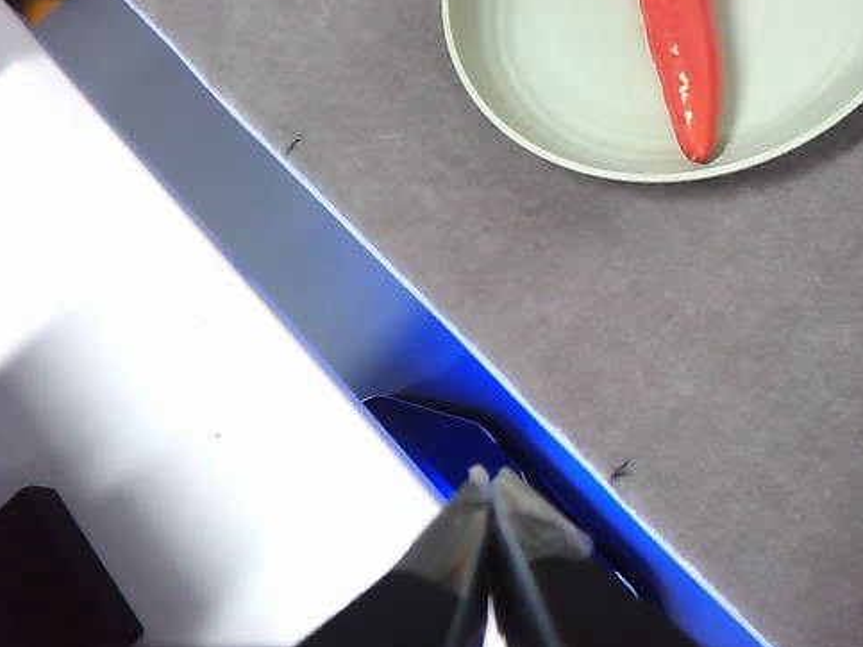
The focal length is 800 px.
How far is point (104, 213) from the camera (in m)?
0.406
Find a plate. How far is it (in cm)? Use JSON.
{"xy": [533, 59], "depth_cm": 36.4}
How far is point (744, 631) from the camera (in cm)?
29.0
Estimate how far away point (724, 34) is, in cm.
34.6
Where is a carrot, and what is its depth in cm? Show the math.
Location: (678, 22)
Edge pixels: (647, 39), (718, 32)
Apparent size = √((718 - 647)² + (39 - 32)²) = 71 px
Actual size ≈ 2.8 cm
Depth = focal length · actual size / apparent size = 800 · 2.8 / 71 = 31.5 cm
